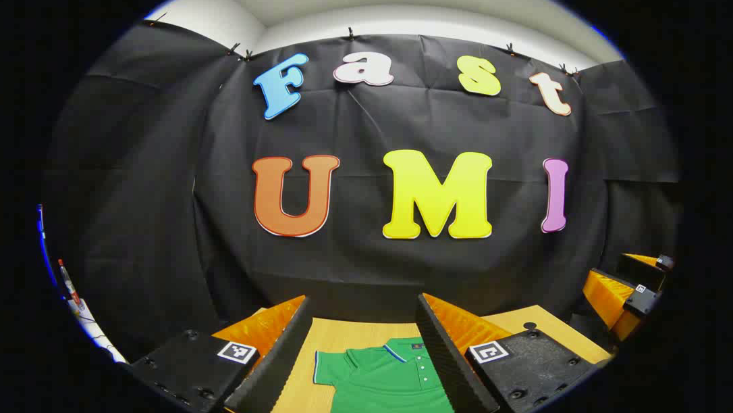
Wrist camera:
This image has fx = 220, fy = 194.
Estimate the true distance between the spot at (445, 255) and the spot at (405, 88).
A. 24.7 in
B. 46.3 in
A. 24.7 in
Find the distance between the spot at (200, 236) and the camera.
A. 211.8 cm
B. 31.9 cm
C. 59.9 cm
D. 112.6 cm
C. 59.9 cm
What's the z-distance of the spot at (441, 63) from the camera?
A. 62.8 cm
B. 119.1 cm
A. 62.8 cm
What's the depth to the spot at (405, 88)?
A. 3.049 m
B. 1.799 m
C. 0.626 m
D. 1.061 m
C. 0.626 m
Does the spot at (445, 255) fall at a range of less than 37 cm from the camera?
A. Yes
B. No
B. No
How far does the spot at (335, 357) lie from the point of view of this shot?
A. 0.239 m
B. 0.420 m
B. 0.420 m
